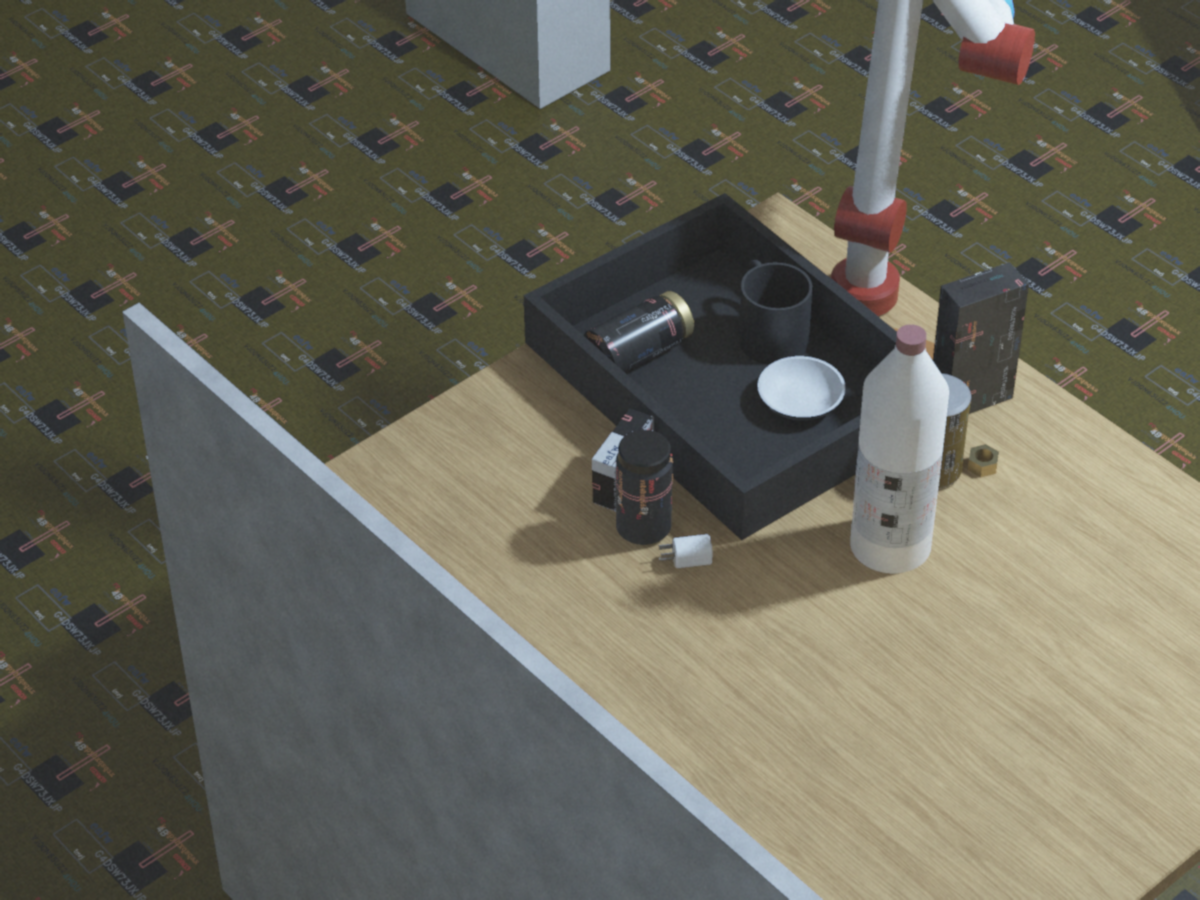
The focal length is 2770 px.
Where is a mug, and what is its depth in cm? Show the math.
Pixel: (774, 312)
Endpoints: (773, 362), (777, 263)
Size in the image = √((777 − 773)² + (362 − 263)²) = 99 px
True size ≈ 11.6 cm
Depth = focal length × true size / size in the image = 2770 × 11.6 / 99 = 324.6 cm
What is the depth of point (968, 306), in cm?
303.2
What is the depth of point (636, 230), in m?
4.346
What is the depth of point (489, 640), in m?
2.474
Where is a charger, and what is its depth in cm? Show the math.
Pixel: (688, 551)
Endpoints: (660, 554), (711, 549)
Size in the image = √((711 − 660)² + (554 − 549)²) = 51 px
True size ≈ 5.5 cm
Depth = focal length × true size / size in the image = 2770 × 5.5 / 51 = 298.7 cm
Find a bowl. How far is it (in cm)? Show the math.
Pixel: (801, 388)
Endpoints: (758, 389), (844, 389)
Size in the image = 844 − 758 = 86 px
True size ≈ 9.8 cm
Depth = focal length × true size / size in the image = 2770 × 9.8 / 86 = 315.7 cm
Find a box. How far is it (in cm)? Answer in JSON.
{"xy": [982, 332], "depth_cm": 307.3}
